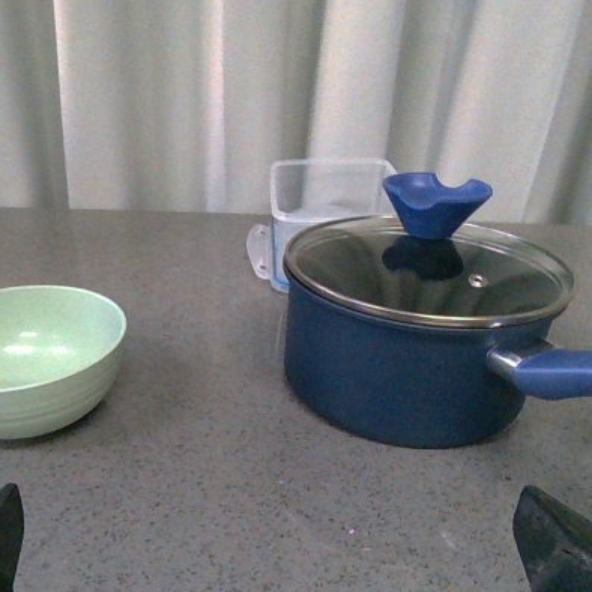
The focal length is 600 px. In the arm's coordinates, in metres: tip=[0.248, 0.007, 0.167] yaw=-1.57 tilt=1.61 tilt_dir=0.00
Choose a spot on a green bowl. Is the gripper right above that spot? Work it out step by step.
Green bowl: pixel (12, 362)
Where the gripper would land: below the image
Error right in the image ≈ -0.149 m
Error up in the image ≈ 0.293 m
Image right, in the arm's axes = (cos(yaw), sin(yaw)) = (cos(-1.57), sin(-1.57)) = (0.001, -1.000)
Image up, in the arm's axes = (-sin(yaw), cos(yaw)) = (1.000, 0.001)
Move = error right × image right + error up × image up = -0.149 × (0.001, -1.000) + 0.293 × (1.000, 0.001) = (0.293, 0.149) m
Goal = tip + move = (0.248, 0.007) + (0.293, 0.149) = (0.541, 0.156) m
Distance to move = √(0.293² + 0.149²) = 0.329 m
Lined up (within 0.02 m)? 0.329 ≥ 0.02, so no
